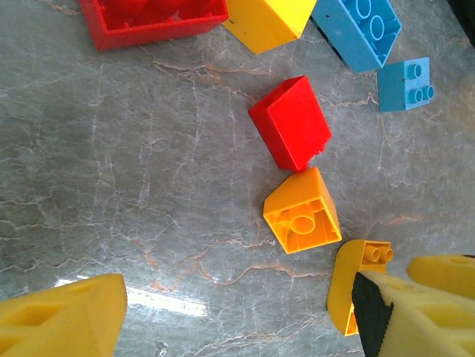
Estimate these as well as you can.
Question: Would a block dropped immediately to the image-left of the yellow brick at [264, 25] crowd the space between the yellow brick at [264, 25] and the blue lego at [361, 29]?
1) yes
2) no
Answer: 2

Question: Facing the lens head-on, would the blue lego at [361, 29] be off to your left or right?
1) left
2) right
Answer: 1

